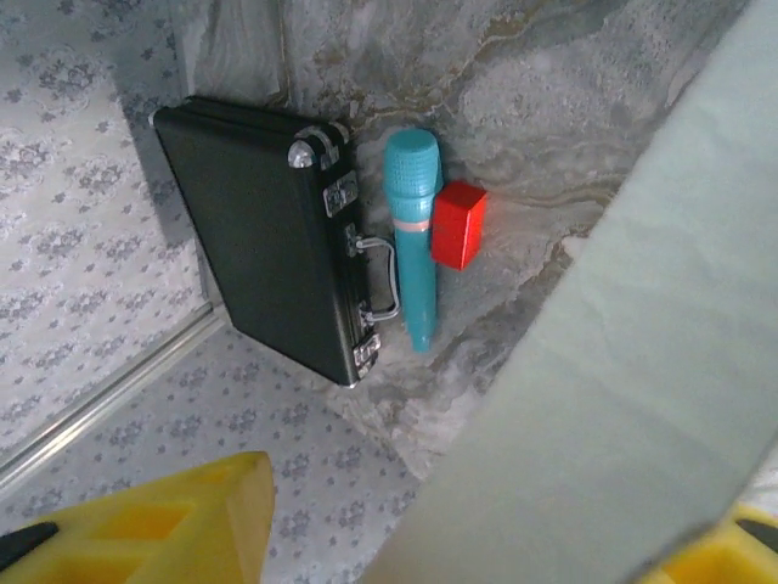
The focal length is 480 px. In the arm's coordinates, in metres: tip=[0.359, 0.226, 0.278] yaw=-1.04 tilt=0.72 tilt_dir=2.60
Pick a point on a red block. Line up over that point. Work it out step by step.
Red block: at (460, 203)
Spot straight below the gripper: (700, 76)
Gap right in the image ≈ -0.114 m
Gap up in the image ≈ -0.103 m
Image right, in the arm's axes = (cos(yaw), sin(yaw)) = (cos(-1.04), sin(-1.04)) = (0.506, -0.862)
Image up, in the arm's axes = (-sin(yaw), cos(yaw)) = (0.862, 0.506)
Move = gap right × image right + gap up × image up = -0.114 × (0.506, -0.862) + (-0.103) × (0.862, 0.506) = (-0.146, 0.046) m
Target = tip + move = (0.359, 0.226) + (-0.146, 0.046) = (0.213, 0.272) m
Length of the move = √((-0.146)² + 0.046²) = 0.153 m
Already lined up (within 0.02 m)? 0.153 ≥ 0.02, so no
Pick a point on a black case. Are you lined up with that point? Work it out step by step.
Black case: at (265, 179)
Spot straight below the gripper: (700, 76)
Gap right in the image ≈ -0.272 m
Gap up in the image ≈ -0.114 m
Image right, in the arm's axes = (cos(yaw), sin(yaw)) = (cos(-1.04), sin(-1.04)) = (0.506, -0.862)
Image up, in the arm's axes = (-sin(yaw), cos(yaw)) = (0.862, 0.506)
Move = gap right × image right + gap up × image up = -0.272 × (0.506, -0.862) + (-0.114) × (0.862, 0.506) = (-0.236, 0.177) m
Target = tip + move = (0.359, 0.226) + (-0.236, 0.177) = (0.123, 0.403) m
Length of the move = √((-0.236)² + 0.177²) = 0.295 m
Lined up (within 0.02 m)? 0.295 ≥ 0.02, so no
